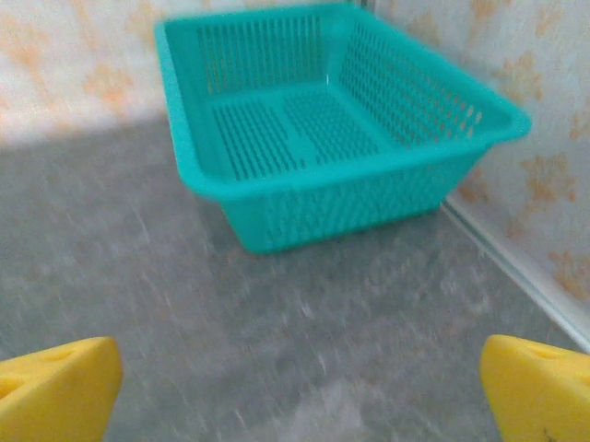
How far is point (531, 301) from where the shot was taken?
0.907ft

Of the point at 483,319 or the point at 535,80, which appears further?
the point at 535,80

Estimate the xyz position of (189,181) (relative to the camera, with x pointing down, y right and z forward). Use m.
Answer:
(-0.022, -0.066, 0.217)

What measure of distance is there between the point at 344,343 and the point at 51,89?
45.2 centimetres

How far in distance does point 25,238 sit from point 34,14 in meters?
0.249

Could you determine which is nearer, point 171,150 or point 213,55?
point 171,150

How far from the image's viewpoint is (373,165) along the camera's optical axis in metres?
0.231

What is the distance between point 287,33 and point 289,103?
9.2 cm

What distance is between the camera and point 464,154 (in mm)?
249

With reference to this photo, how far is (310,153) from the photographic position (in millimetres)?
408

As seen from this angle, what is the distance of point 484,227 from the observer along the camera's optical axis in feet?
1.104

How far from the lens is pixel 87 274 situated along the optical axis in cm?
29.1

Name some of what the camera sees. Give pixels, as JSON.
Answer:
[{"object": "teal mesh basket", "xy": [349, 170]}]

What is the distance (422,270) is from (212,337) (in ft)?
0.570

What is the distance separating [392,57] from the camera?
1.302 ft

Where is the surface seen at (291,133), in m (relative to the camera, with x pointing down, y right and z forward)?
(-0.102, -0.009, 0.436)

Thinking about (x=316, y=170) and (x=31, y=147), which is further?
(x=31, y=147)

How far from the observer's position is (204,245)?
0.314 meters
